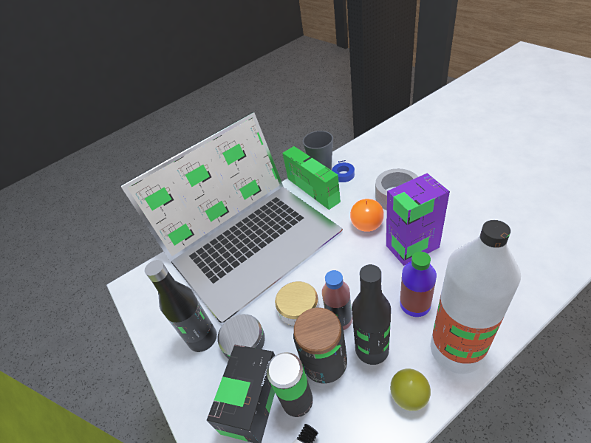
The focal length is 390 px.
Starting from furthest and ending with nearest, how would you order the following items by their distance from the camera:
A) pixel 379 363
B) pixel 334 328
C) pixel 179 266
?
pixel 179 266 → pixel 379 363 → pixel 334 328

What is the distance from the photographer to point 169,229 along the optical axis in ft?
2.870

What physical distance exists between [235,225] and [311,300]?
12.10 inches

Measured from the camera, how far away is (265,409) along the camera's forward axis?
2.046ft

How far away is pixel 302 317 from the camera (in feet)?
2.032

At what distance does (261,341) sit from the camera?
71.6cm

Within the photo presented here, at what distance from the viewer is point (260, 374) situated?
0.615m

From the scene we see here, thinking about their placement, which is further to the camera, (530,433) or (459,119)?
(530,433)

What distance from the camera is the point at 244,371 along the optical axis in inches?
24.54

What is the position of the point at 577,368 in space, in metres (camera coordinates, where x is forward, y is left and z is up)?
(1.345, -0.981, -0.513)

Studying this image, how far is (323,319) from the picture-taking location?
0.611 m

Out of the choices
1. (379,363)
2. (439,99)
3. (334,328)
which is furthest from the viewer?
(439,99)

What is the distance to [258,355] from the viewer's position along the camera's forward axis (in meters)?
0.638

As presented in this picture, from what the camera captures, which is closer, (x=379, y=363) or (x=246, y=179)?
(x=379, y=363)

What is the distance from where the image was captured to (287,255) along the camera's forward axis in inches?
33.76

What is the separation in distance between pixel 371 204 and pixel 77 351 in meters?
1.533

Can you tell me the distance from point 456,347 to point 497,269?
181 millimetres

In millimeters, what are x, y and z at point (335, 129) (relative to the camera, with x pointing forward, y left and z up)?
(2571, -263, 612)

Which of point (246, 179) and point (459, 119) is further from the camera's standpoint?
point (459, 119)

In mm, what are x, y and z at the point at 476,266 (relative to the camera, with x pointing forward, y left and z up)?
(473, -222, -55)

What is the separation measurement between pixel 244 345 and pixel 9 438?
510 mm

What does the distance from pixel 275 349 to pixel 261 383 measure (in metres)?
0.119

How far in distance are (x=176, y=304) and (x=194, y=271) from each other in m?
0.234
